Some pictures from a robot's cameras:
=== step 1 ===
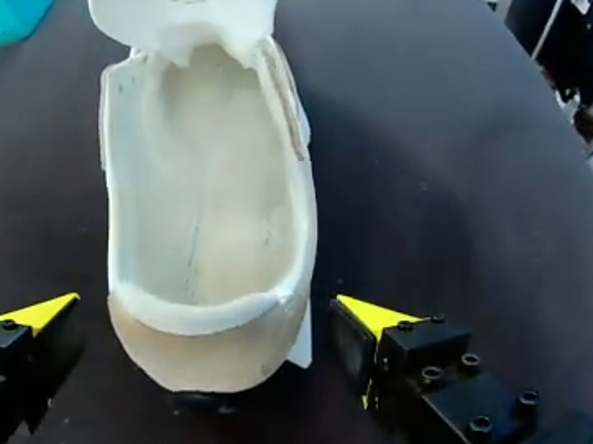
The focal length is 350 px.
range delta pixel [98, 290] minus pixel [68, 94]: -0.068 m
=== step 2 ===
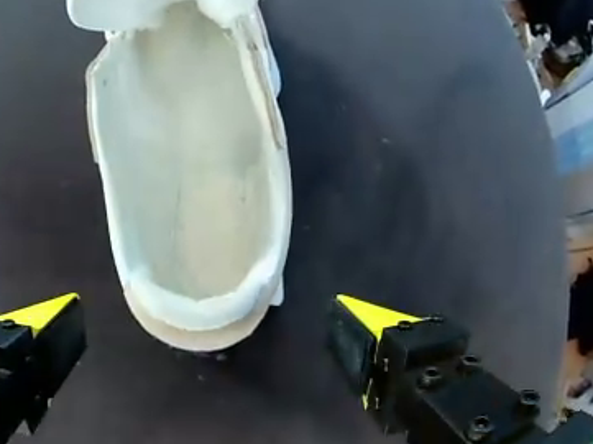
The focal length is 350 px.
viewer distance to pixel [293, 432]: 0.227 m
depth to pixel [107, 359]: 0.205 m
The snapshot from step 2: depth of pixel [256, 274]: 0.136 m
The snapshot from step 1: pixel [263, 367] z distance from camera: 0.107 m
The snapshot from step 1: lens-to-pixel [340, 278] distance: 0.213 m
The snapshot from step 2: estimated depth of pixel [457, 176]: 0.274 m
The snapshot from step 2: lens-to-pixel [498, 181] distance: 0.284 m
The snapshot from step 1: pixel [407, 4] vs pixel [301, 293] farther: pixel [407, 4]
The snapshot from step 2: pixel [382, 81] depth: 0.270 m
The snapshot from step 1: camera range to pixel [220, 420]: 0.173 m
